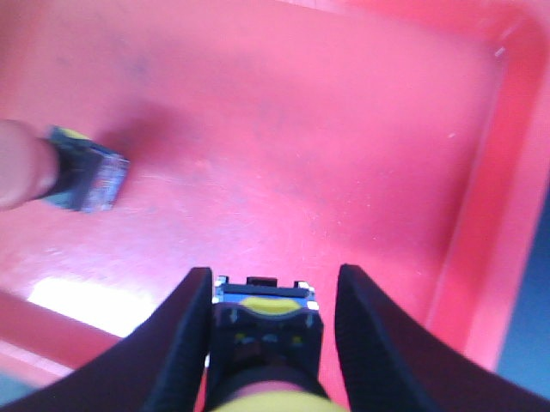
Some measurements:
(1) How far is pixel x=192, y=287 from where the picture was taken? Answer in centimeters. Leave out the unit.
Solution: 10.2
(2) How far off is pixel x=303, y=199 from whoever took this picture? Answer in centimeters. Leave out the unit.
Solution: 23.9
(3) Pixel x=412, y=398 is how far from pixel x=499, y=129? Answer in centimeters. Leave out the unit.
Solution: 19.5
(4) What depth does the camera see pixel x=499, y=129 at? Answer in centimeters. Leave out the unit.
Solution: 22.0
